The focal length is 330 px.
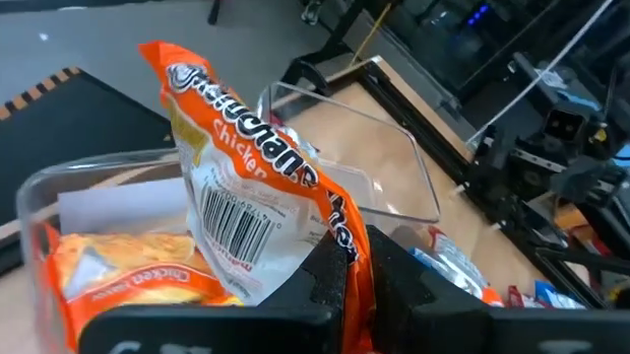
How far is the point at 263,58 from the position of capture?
2.002m

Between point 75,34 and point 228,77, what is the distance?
0.660 meters

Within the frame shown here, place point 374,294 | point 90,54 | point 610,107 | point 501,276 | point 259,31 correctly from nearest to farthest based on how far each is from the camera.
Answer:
point 374,294 → point 610,107 → point 501,276 → point 90,54 → point 259,31

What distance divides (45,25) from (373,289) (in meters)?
1.803

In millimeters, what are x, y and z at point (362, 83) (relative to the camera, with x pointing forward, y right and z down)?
(695, 100, -197)

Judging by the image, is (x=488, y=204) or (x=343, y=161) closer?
(x=343, y=161)

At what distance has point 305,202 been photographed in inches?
3.97

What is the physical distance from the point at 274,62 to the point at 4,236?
1.930 metres

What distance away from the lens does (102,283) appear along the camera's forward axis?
218 mm

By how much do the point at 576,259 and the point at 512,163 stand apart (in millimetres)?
288

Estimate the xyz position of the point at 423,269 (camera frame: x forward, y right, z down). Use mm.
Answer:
(73, 24, 21)

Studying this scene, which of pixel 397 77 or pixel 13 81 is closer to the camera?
pixel 397 77

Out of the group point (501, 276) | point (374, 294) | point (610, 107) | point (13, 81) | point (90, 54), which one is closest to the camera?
point (374, 294)

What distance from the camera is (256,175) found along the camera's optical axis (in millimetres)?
107

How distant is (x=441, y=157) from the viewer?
682 mm

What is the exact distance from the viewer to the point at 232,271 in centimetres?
11.9

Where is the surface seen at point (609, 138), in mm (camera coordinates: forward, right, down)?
(463, 424, -56)

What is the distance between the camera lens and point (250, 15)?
2.162m

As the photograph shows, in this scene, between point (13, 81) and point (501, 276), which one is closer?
point (501, 276)

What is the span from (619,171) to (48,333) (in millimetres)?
642

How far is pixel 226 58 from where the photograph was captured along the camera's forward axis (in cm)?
182.3

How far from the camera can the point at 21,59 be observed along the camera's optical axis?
1.226 meters

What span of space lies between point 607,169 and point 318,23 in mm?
2505
